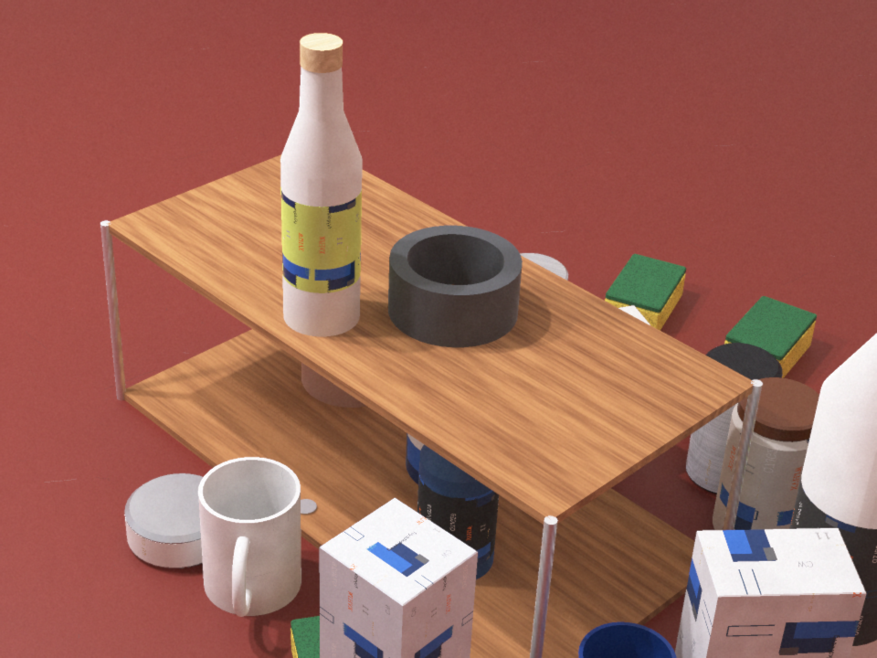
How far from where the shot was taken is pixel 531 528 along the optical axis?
1.275 metres

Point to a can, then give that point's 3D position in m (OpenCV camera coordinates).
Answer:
(165, 521), at (-0.218, 0.154, 1.223)

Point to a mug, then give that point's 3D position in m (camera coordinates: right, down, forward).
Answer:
(250,549), at (-0.141, 0.166, 1.150)

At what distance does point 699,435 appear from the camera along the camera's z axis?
1.314 meters

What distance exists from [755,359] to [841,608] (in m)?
0.322

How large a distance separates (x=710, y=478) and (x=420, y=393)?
0.327 meters

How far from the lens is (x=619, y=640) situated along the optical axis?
108.3 cm

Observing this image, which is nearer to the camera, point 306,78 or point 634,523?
point 306,78

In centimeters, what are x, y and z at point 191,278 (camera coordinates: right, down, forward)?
(-20.1, -4.1, 124.2)

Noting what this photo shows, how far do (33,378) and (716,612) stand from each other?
0.718m

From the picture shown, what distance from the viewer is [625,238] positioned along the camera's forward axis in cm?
169.0

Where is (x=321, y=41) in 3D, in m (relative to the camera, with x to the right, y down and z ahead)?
(-0.083, -0.202, 1.076)

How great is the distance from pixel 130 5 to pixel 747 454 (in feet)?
4.313

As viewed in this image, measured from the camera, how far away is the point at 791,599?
100.4 cm

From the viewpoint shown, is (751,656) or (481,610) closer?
(751,656)

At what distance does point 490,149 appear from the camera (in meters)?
1.853

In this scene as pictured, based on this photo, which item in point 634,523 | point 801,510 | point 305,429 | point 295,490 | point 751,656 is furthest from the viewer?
point 305,429

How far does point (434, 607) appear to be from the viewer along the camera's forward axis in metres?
0.945

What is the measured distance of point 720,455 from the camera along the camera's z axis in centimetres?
130.6
